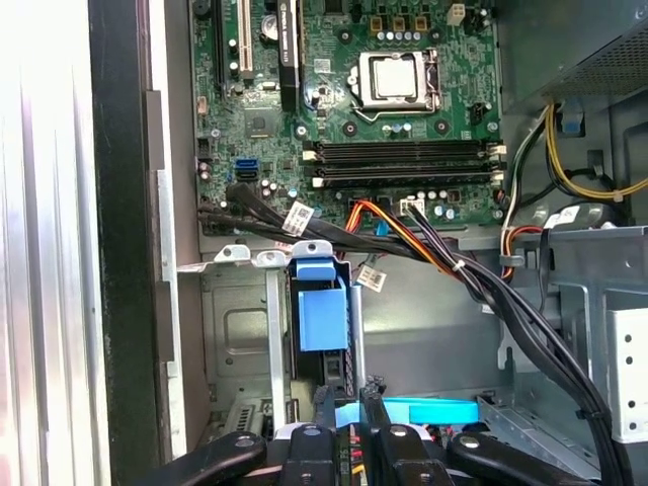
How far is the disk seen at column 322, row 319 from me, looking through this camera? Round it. 17 cm
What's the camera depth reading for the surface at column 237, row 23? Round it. 31 cm
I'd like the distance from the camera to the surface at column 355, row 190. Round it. 31 cm
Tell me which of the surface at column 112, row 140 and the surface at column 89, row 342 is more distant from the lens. The surface at column 89, row 342
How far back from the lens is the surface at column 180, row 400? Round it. 16 cm
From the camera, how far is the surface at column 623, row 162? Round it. 34 cm
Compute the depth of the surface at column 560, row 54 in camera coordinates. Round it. 27 cm
